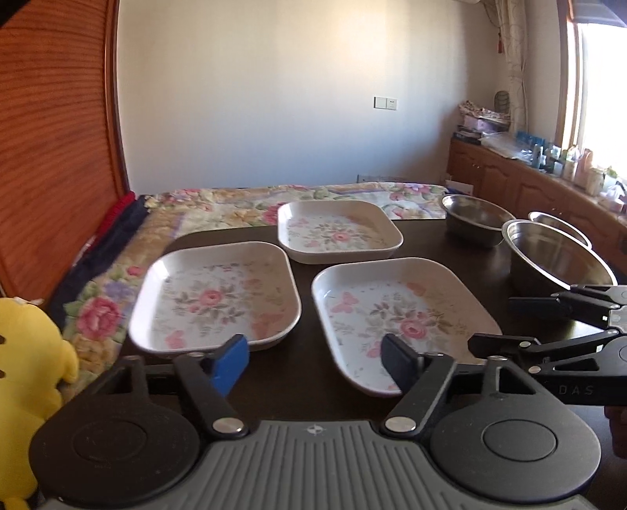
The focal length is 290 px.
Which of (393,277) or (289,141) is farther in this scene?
(289,141)

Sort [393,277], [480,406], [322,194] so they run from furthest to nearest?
[322,194], [393,277], [480,406]

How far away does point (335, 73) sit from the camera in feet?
5.197

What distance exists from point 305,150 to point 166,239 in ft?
4.358

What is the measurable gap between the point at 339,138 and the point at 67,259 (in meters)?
1.745

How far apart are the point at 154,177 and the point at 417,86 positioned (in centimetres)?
198.2

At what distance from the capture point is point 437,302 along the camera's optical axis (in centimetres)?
26.1

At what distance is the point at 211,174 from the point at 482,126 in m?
1.919

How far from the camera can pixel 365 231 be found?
37.5cm

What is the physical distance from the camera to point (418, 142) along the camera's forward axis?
190.5 cm

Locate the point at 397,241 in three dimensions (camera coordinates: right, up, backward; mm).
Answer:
(91, 36, -325)

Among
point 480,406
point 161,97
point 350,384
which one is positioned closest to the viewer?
point 480,406

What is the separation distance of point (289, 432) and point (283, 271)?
0.745ft

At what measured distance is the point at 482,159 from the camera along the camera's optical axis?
1.605 meters

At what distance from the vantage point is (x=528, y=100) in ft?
4.432

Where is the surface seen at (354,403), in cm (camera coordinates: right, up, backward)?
(2.4, -8.6, -17.8)

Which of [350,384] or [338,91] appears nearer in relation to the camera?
[350,384]

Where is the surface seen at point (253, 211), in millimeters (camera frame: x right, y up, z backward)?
(-242, 228, -1066)

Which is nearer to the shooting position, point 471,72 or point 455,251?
point 455,251

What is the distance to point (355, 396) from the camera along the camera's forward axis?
0.600 feet

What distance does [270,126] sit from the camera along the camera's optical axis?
1.734 metres

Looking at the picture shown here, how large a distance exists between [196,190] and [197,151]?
0.731 metres

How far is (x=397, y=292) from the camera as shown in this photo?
0.273 metres
